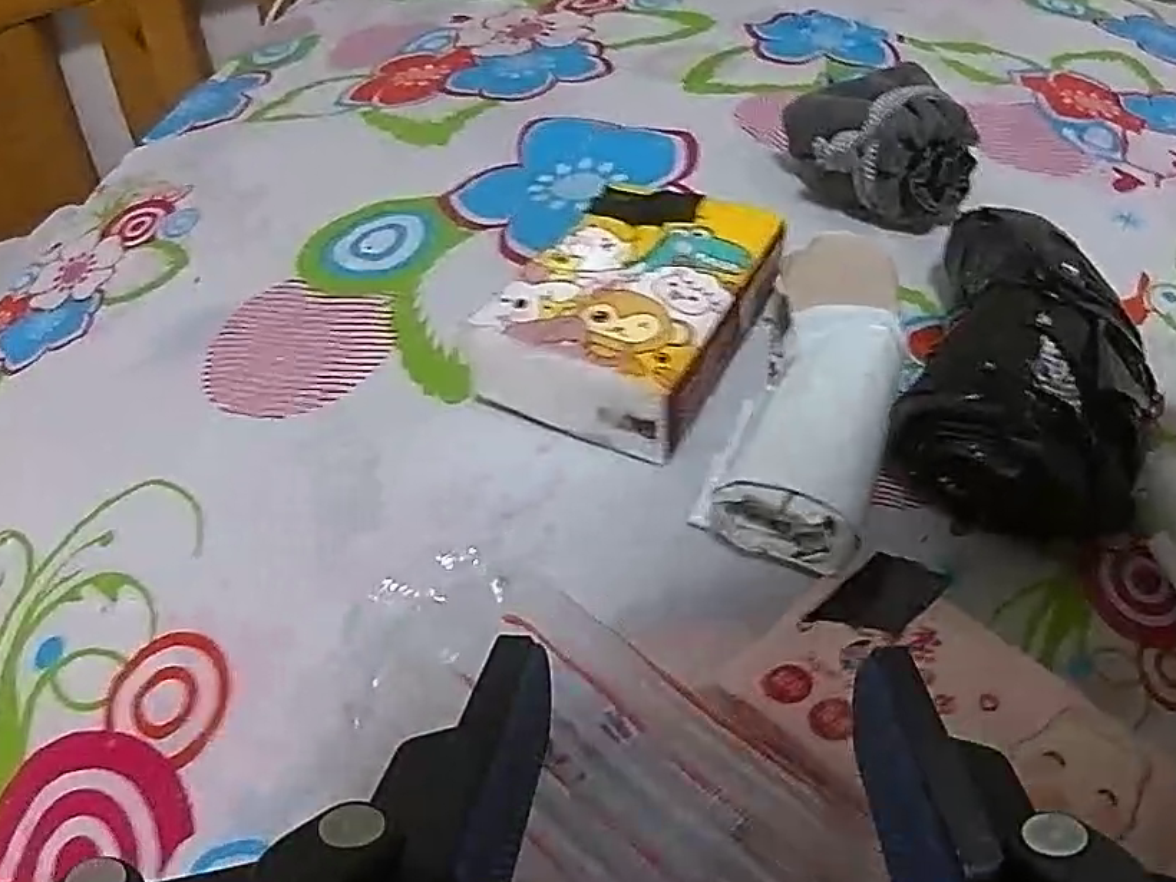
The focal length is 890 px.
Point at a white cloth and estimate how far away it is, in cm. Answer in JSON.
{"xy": [792, 484], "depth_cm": 16.0}
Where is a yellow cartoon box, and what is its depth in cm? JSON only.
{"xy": [624, 321], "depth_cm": 18.6}
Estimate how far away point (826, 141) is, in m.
0.253
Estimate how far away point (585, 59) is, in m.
0.368
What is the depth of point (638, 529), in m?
0.179
